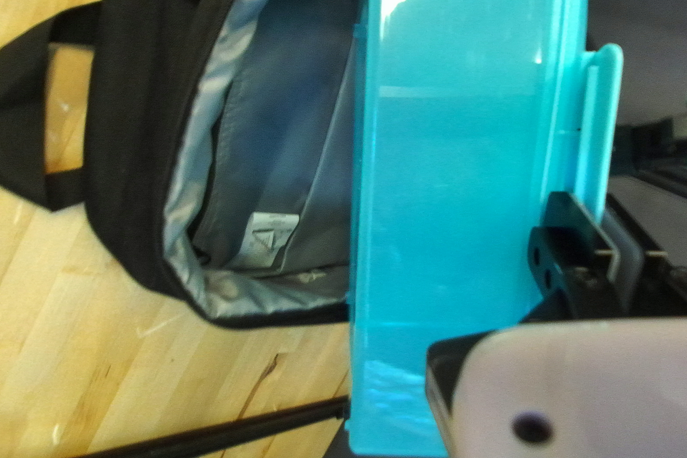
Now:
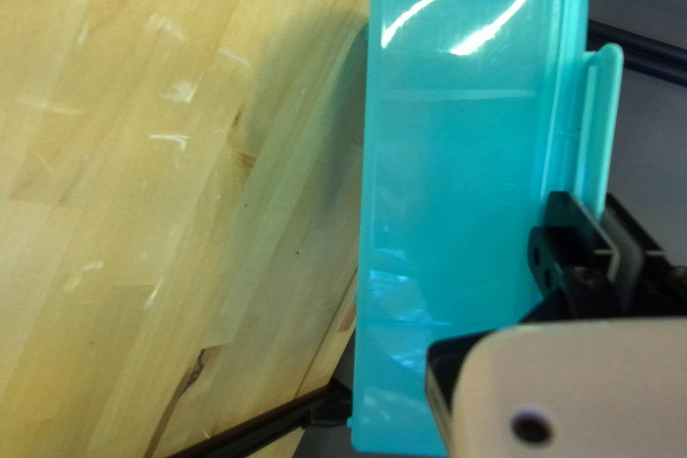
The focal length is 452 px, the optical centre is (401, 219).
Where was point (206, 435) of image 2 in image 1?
[274, 408]
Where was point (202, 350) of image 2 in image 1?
[277, 354]
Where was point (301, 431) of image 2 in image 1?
[337, 423]
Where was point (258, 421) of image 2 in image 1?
[307, 407]
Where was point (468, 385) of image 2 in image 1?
on the gripper
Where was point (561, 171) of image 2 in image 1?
moved
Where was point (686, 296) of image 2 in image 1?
on the gripper
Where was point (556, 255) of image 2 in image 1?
on the gripper
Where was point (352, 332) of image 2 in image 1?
hidden
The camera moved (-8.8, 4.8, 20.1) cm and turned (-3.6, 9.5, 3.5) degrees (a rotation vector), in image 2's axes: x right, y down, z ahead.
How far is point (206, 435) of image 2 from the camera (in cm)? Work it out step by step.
Same point in image 1: (274, 408)
Lens distortion: small
Without the rotation = (274, 408) rotated by (3.6, -9.5, -3.5) degrees = (205, 396)
Shift in y = 396 − 435 = -39 px
Pixels from centre = 396 − 219 = 177 px
Depth = (focal length × move down − pixels from centre × move ahead) / shift = (452 × 4.8 − 177 × 20.1) / (-39) = (2169.6 − 3557.7) / (-39) = -1388.1 / (-39) = 35.6 cm
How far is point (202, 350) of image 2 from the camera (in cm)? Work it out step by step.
Same point in image 1: (277, 354)
Lens distortion: small
Without the rotation = (277, 354) rotated by (3.6, -9.5, -3.5) degrees = (203, 341)
Shift in y = 341 − 350 = -9 px, too small to triangulate
Depth by eye ≈ 31.0 cm
